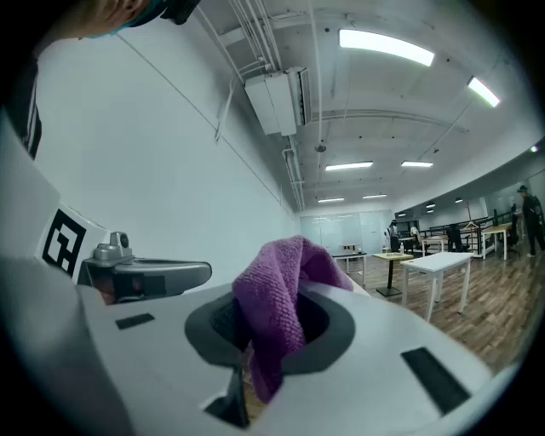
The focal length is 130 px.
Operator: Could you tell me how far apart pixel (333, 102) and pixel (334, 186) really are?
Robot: around 4.35m
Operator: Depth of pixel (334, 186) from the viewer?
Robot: around 5.55m
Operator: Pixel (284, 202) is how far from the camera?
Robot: around 3.91m
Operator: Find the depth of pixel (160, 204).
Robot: around 0.54m
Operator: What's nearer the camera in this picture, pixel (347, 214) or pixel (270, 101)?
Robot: pixel (270, 101)
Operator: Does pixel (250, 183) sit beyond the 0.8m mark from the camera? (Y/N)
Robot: Y
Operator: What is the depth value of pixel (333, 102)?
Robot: around 1.67m
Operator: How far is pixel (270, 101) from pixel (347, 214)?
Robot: around 5.39m
